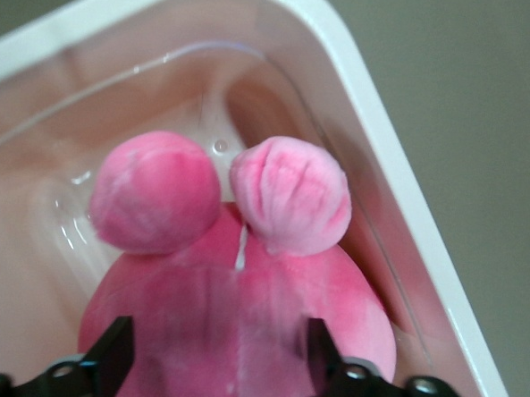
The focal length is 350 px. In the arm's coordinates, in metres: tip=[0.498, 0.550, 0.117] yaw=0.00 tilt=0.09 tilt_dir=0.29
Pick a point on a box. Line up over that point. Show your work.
Box: at (231, 69)
Where the gripper would land: (223, 331)
Offset right in the picture ≈ 0.009 m
Offset up in the picture ≈ 0.144 m
Picture right, in the arm's axes = (cos(yaw), sin(yaw)) = (cos(0.00), sin(0.00)) = (1.000, 0.000)
Picture up, in the arm's axes = (-sin(yaw), cos(yaw)) = (0.000, 1.000)
Move = offset right × picture right + offset up × picture up = 0.009 × (1.000, 0.000) + 0.144 × (0.000, 1.000) = (0.009, 0.144) m
New position = tip + move = (0.498, 0.550) + (0.009, 0.144) = (0.507, 0.694) m
Distance to move = √(0.009² + 0.144²) = 0.144 m
Lined up to begin with (within 0.02 m)? 0.144 ≥ 0.02, so no
